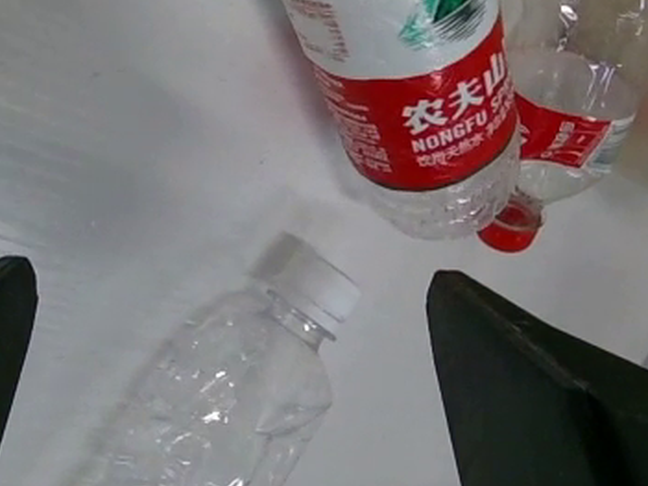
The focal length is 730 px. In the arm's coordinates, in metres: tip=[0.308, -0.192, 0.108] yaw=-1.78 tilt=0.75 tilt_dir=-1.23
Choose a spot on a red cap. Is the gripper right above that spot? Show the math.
Red cap: pixel (517, 226)
Going straight down, the gripper lands at: (45, 135)
Gap right in the picture ≈ 0.215 m
Gap up in the picture ≈ -0.099 m
Picture right, in the arm's axes = (cos(yaw), sin(yaw)) = (cos(-1.78), sin(-1.78)) = (-0.208, -0.978)
Picture up, in the arm's axes = (-sin(yaw), cos(yaw)) = (0.978, -0.208)
Move = gap right · picture right + gap up · picture up = 0.215 · (-0.208, -0.978) + (-0.099) · (0.978, -0.208) = (-0.142, -0.190) m
Target = tip + move = (0.308, -0.192) + (-0.142, -0.190) = (0.166, -0.382) m
Distance to move = √((-0.142)² + (-0.190)²) = 0.237 m
Lined up (within 0.02 m)? 0.237 ≥ 0.02, so no
